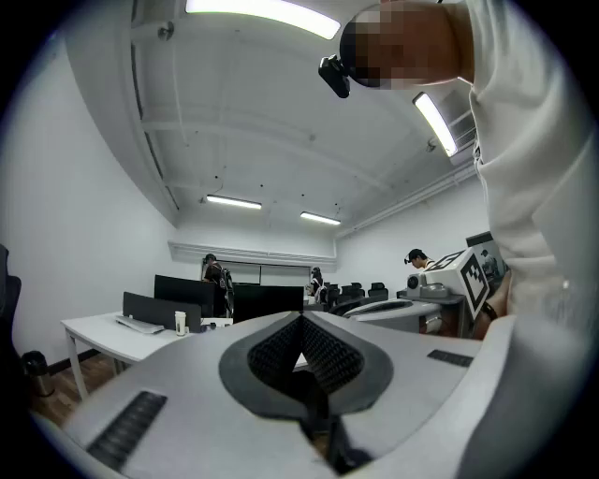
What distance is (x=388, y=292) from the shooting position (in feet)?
9.966

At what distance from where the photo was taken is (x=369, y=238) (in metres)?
3.871

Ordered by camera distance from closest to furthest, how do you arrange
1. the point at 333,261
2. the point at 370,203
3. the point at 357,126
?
the point at 357,126, the point at 370,203, the point at 333,261

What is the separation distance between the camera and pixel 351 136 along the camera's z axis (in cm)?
207.4

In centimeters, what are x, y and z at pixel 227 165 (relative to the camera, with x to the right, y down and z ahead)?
(-155.5, -161.9, 264.9)

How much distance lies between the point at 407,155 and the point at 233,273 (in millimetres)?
5517

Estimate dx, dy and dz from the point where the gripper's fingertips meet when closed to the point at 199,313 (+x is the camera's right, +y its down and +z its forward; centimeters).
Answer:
(-90.5, 61.2, 91.5)

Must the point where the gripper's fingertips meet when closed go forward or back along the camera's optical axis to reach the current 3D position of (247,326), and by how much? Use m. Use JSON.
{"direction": "back", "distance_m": 0.034}

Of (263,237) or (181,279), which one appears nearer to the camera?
(181,279)

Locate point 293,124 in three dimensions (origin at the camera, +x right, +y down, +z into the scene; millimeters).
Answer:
(-107, -1880, 1927)

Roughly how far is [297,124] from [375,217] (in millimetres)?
2884

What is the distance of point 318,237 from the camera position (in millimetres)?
5043

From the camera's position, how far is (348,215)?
4.612 meters

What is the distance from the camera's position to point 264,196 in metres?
3.637

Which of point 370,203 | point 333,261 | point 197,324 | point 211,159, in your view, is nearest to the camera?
point 197,324

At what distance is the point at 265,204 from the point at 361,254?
3.202m

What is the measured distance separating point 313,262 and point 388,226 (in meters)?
2.556

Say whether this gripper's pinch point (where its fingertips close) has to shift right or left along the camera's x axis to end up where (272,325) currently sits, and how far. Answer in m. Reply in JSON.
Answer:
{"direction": "left", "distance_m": 0.026}

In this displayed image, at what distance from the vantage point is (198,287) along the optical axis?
1.213 m

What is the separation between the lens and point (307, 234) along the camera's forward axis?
4.917 metres

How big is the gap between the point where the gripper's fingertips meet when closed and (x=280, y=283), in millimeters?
4777

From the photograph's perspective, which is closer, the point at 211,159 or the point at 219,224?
the point at 211,159

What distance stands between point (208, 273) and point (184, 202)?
2790mm

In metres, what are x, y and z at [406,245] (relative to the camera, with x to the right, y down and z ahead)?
(2.505, 0.134, 2.860)

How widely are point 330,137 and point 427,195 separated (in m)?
2.279

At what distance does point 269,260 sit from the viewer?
4.404m

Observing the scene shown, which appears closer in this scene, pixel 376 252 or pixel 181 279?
pixel 181 279
